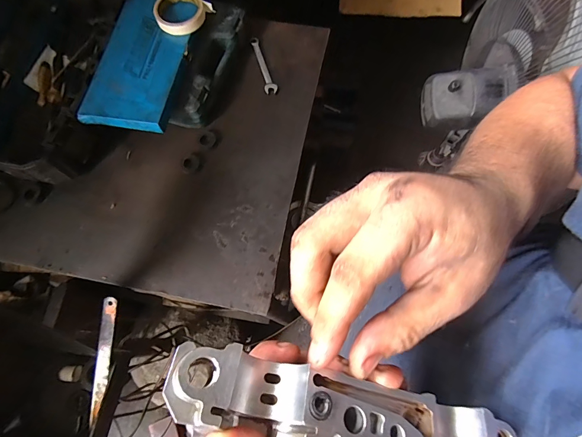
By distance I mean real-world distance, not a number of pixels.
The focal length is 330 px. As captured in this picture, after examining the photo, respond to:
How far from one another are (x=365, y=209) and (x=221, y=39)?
66.2 cm

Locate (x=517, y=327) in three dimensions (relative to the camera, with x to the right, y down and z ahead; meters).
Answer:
(0.153, 0.074, 0.220)

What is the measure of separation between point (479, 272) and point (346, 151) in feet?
4.073

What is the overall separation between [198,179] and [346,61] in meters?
1.157

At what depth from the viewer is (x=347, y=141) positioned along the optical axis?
4.454 feet

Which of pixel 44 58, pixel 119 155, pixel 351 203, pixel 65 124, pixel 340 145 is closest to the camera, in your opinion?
pixel 351 203

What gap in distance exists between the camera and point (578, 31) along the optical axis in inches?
17.82

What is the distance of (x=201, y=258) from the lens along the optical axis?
23.51 inches

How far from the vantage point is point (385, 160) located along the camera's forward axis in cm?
141.5

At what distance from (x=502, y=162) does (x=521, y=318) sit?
0.349ft

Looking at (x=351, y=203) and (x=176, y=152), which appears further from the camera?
(x=176, y=152)

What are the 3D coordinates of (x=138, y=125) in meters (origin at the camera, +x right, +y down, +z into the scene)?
(-0.263, -0.160, 0.591)

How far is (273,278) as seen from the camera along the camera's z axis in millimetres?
565

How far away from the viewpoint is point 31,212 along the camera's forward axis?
24.92 inches

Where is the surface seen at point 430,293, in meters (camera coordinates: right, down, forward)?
(0.065, 0.035, 0.153)

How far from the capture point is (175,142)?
660 millimetres

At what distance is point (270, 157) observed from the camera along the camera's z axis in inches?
25.75

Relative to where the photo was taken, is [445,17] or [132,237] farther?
[445,17]

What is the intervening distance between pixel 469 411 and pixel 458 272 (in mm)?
100

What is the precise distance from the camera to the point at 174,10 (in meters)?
0.668

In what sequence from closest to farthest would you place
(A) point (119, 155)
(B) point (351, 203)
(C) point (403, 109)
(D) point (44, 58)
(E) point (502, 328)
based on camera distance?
(B) point (351, 203) → (E) point (502, 328) → (A) point (119, 155) → (D) point (44, 58) → (C) point (403, 109)

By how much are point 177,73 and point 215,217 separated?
27.5 centimetres

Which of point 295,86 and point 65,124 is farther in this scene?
point 295,86
